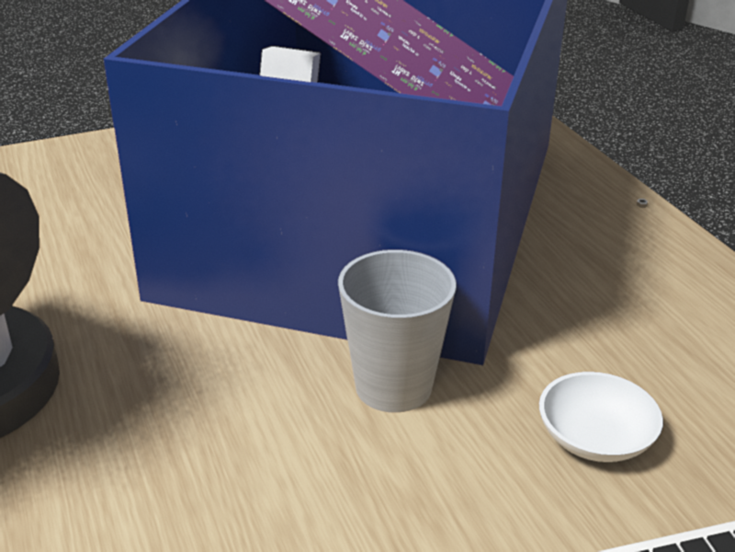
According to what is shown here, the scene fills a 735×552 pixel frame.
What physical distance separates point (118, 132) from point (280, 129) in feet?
0.442

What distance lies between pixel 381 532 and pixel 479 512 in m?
0.067

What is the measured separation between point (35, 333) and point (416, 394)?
29.5 cm

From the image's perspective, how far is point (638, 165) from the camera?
2.797 meters

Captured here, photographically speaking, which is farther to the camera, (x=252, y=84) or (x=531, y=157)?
(x=531, y=157)

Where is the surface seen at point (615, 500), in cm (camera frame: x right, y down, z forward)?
(16.7, 15.2, 66.0)

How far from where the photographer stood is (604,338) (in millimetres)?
807

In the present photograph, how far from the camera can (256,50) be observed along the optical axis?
0.992 meters

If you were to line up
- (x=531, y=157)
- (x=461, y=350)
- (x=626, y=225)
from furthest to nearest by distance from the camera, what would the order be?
(x=626, y=225) > (x=531, y=157) > (x=461, y=350)

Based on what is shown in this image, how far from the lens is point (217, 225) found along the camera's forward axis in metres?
0.773

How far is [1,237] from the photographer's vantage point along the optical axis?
2.151 feet

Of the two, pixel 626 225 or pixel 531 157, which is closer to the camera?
pixel 531 157

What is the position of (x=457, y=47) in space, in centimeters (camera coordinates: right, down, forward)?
(7.6, -19.1, 81.5)

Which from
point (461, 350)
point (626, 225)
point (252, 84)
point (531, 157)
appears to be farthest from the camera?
point (626, 225)

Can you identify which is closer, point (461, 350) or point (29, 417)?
point (29, 417)

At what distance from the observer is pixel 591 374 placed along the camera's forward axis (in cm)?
73.0

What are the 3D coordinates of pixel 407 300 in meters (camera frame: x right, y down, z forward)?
(0.031, 0.019, 0.747)

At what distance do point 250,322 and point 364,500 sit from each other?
8.59 inches

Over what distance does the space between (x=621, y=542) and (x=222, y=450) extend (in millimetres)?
279

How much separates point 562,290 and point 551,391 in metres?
0.165

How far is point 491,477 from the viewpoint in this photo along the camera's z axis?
676mm

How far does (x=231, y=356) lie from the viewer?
30.79 inches

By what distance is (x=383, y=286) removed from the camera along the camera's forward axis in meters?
0.742
